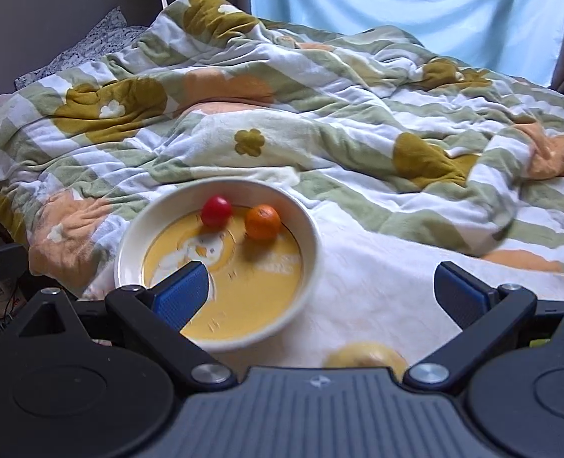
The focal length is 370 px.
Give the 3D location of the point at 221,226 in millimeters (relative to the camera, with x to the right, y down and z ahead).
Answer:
(-63, -2, 382)

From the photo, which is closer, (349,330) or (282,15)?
(349,330)

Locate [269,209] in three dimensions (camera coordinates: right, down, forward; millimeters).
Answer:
(-12, -19, 358)

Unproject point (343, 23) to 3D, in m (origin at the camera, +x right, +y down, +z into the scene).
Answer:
(0.234, -0.815, 1.303)

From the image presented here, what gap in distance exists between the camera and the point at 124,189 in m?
0.71

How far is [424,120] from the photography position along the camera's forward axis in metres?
0.82

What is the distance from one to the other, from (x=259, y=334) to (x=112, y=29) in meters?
1.30

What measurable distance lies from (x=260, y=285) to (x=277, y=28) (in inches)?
43.58

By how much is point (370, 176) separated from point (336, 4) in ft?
3.15

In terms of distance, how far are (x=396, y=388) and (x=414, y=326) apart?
0.886 feet

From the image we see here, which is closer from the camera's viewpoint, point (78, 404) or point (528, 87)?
point (78, 404)

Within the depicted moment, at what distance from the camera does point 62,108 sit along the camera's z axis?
0.78 meters

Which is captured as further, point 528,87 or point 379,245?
point 528,87

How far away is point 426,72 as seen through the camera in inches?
36.69

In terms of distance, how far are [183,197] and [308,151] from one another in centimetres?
38.9

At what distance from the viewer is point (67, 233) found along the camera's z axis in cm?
64.4

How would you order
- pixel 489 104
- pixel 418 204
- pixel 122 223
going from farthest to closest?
pixel 489 104, pixel 122 223, pixel 418 204

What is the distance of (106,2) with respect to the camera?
1.09 m

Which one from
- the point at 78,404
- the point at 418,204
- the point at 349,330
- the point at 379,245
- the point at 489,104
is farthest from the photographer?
the point at 489,104

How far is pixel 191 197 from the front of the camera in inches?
15.31

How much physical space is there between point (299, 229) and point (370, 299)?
94 mm

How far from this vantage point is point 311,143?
2.369 ft

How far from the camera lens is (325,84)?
0.85 meters
